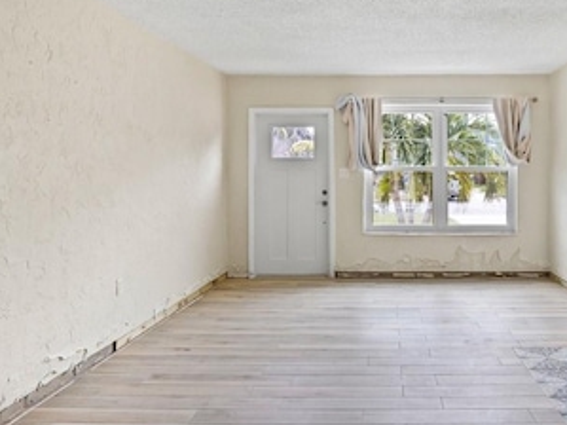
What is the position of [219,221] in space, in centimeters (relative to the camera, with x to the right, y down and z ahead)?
(-65, 7, 608)

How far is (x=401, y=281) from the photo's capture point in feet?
18.8

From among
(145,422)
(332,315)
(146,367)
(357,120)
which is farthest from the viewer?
(357,120)

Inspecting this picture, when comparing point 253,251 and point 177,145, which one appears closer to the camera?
point 177,145

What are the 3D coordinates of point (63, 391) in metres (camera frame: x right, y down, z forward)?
(-1.18, 0.98, 3.37)

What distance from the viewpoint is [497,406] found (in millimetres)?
2659

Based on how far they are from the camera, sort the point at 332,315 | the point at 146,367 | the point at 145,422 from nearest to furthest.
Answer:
the point at 145,422, the point at 146,367, the point at 332,315

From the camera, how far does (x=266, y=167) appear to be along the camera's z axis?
626 cm

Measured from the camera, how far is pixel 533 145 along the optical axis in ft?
18.0

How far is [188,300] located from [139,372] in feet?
5.42

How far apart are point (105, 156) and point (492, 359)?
2.86 metres

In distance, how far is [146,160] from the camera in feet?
14.3

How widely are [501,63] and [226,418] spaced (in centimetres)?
403

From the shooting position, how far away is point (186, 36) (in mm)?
4432

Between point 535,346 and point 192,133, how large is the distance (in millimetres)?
3582

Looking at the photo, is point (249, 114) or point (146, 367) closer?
point (146, 367)

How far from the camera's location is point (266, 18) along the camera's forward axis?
3.72 metres

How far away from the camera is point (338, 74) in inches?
229

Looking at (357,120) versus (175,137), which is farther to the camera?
(357,120)

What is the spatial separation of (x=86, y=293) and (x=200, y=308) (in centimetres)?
151

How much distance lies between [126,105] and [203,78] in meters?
1.63

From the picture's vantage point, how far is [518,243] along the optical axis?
18.5 ft

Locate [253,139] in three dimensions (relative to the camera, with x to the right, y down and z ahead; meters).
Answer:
(-0.31, -0.86, 6.22)
